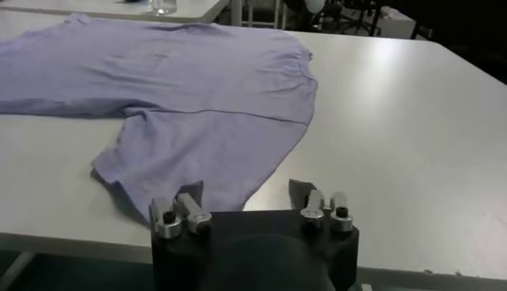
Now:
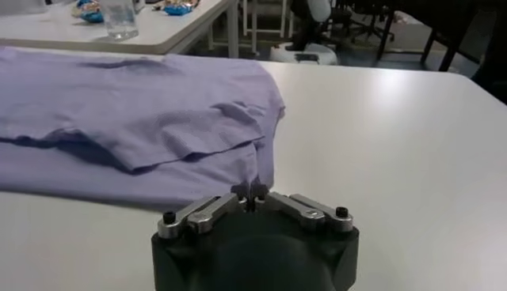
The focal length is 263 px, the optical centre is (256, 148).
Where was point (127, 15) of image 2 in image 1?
out of view
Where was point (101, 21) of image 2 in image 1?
out of view
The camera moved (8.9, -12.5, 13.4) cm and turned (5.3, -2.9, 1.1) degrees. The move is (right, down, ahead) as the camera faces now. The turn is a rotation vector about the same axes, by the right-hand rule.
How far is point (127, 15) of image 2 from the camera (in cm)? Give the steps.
Match in image 1: out of view, so can't triangulate
Depth by eye ≈ 58.6 cm
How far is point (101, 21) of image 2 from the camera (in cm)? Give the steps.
Match in image 1: out of view, so can't triangulate
Depth by eye ≈ 73.5 cm
